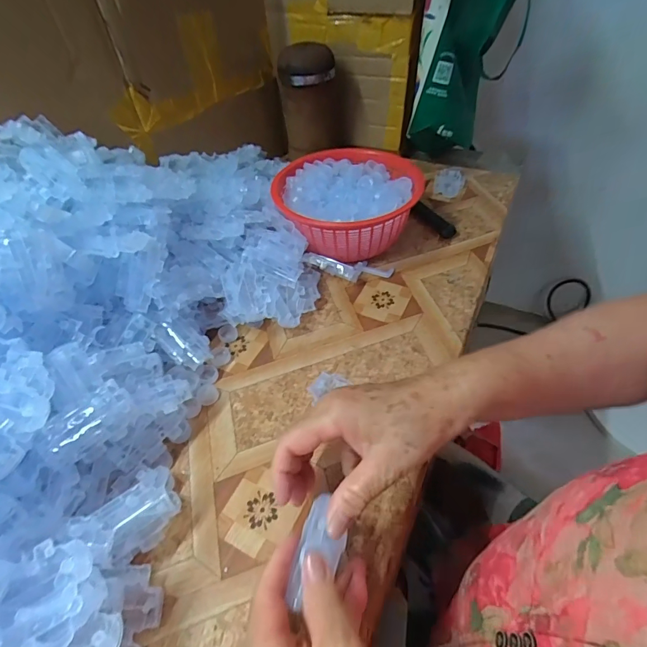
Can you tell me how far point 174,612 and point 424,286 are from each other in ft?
1.303

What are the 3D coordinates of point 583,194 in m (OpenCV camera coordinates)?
(0.680, -0.337, 1.117)

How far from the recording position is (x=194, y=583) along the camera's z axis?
0.308m

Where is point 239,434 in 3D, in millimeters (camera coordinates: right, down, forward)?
(-77, 102, 391)

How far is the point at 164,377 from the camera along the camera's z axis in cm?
39.2

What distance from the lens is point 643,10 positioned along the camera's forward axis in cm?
76.9

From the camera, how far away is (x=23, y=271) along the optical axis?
337 mm

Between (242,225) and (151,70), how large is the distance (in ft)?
1.020

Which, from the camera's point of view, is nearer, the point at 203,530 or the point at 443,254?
the point at 203,530

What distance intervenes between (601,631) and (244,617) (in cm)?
21.3

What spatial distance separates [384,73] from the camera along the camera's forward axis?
0.706 meters

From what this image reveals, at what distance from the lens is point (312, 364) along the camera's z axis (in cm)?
44.2

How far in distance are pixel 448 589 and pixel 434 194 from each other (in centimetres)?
52.6

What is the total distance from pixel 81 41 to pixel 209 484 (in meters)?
0.504

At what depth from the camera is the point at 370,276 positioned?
1.752ft

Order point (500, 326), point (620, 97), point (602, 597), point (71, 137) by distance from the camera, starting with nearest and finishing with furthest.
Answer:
point (602, 597)
point (71, 137)
point (620, 97)
point (500, 326)

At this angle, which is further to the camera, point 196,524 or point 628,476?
point 196,524

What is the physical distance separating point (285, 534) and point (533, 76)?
818 mm

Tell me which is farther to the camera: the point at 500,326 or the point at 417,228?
the point at 500,326

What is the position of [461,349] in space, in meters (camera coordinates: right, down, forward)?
(0.143, 0.027, 0.442)

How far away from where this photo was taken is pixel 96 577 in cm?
26.4

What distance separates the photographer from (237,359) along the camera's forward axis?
0.454 m

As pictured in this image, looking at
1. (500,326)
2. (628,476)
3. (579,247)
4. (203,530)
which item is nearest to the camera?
(628,476)
